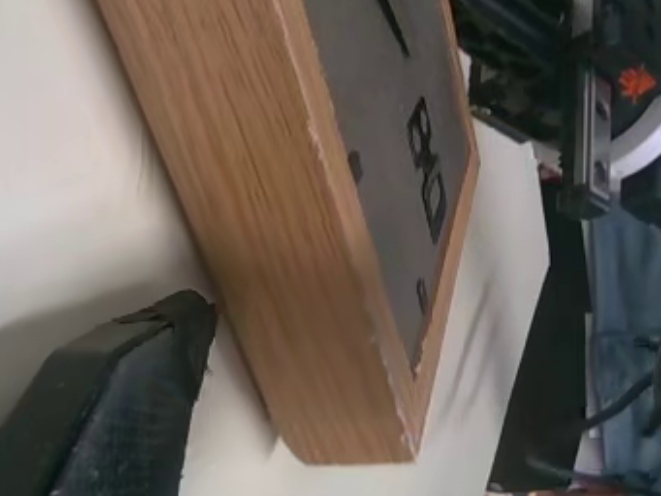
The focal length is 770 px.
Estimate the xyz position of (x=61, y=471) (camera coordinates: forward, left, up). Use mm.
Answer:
(64, 22, -18)

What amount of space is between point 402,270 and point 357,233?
2.3 centimetres

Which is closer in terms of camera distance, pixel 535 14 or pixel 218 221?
pixel 218 221

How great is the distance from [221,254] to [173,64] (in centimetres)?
2.7

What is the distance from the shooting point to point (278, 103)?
0.093m

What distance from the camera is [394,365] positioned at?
0.380 feet

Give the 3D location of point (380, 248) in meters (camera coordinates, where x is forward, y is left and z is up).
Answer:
(0.115, -0.008, 0.000)

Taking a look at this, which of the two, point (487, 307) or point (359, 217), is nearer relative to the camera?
point (359, 217)

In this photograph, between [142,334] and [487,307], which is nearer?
[142,334]

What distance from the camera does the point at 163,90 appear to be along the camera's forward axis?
9.6 cm

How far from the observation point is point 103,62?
9.8cm

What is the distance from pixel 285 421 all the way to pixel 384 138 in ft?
0.161

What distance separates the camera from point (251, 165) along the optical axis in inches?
3.89

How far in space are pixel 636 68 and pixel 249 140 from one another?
0.151 metres

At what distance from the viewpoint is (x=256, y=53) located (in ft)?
0.295

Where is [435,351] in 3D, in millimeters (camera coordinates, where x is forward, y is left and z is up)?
(143, -20, -20)

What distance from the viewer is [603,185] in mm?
198

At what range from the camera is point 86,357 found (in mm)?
75

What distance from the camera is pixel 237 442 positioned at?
12.8 centimetres

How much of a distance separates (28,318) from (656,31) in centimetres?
19.3

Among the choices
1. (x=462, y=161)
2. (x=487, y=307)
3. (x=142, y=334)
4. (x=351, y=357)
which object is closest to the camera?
(x=142, y=334)

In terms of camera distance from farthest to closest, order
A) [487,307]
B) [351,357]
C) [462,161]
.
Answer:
[487,307], [462,161], [351,357]

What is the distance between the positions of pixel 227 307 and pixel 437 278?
0.159ft
